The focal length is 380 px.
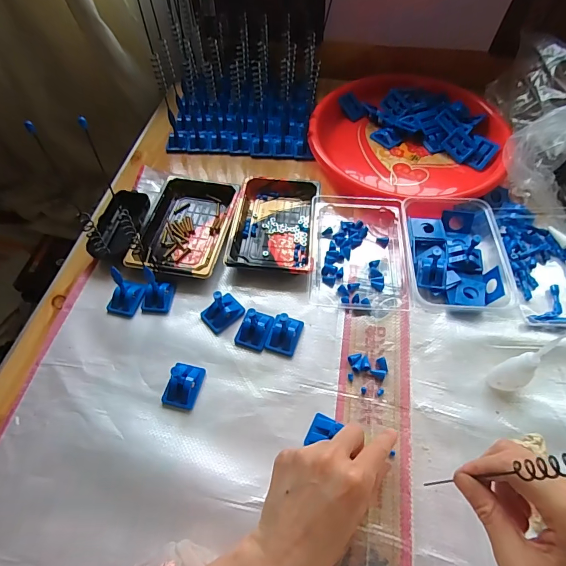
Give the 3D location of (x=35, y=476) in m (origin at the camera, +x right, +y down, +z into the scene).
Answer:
(-0.230, 0.180, 0.352)

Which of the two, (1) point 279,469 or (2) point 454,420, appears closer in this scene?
(1) point 279,469

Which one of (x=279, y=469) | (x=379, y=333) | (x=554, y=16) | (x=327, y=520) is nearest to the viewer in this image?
(x=327, y=520)

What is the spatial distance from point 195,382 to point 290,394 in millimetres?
99

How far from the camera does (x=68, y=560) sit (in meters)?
0.315

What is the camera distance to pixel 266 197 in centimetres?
55.4

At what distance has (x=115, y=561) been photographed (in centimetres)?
31.2

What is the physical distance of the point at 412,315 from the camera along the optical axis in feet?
1.461

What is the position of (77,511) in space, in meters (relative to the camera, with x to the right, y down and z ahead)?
(-0.181, 0.202, 0.335)

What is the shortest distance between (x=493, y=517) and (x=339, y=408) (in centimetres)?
16.1

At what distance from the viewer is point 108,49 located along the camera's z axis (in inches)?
24.81

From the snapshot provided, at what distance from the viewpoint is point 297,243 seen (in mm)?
507

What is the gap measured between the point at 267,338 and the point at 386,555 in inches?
8.78

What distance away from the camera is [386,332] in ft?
1.426

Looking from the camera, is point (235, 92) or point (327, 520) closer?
point (327, 520)

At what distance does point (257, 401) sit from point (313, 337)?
94 millimetres

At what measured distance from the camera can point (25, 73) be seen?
73.4 centimetres

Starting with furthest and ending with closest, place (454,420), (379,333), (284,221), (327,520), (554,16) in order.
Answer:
(554,16) → (284,221) → (379,333) → (454,420) → (327,520)

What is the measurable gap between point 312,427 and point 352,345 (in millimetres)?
102

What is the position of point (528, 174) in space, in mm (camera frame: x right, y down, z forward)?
(343, -151, 531)

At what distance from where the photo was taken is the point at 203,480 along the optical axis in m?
0.348

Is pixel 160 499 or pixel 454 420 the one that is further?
pixel 454 420

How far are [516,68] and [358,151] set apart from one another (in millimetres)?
282
